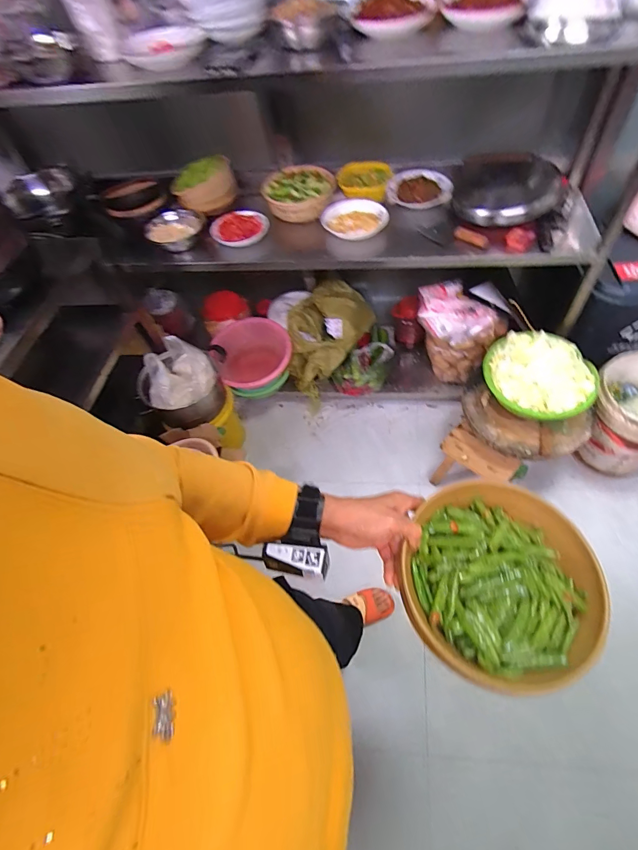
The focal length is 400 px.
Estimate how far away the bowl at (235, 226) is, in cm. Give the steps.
Edge pixels: (209, 228), (269, 228)
Actual span: about 18.9 cm
Span in pixels = 269 - 209 = 60 px
Distance from the camera = focal length * actual span / span in pixels = 400 * 18.9 / 60 = 126.0 cm
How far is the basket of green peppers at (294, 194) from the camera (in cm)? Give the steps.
Edge pixels: (260, 190), (337, 190)
Actual span: about 24.3 cm
Span in pixels = 337 - 260 = 77 px
Distance from the camera = focal length * actual span / span in pixels = 400 * 24.3 / 77 = 126.2 cm
